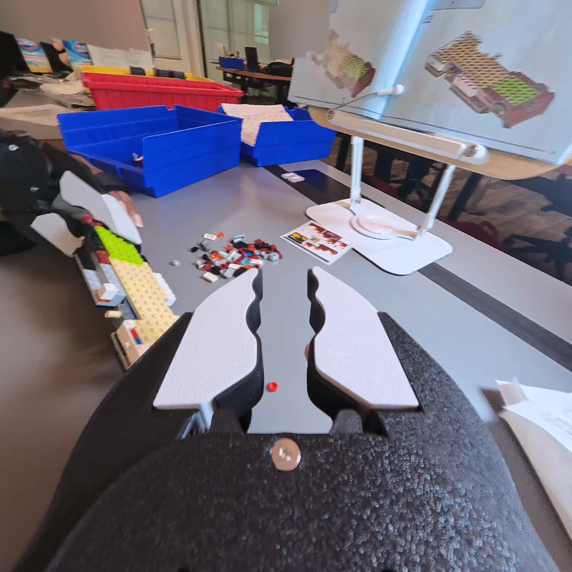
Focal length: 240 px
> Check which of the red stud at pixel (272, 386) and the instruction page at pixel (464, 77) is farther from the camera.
instruction page
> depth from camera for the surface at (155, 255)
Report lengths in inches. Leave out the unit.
12.8
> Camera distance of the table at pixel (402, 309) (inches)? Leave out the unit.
11.5
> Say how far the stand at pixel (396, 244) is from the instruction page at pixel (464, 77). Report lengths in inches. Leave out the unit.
8.3
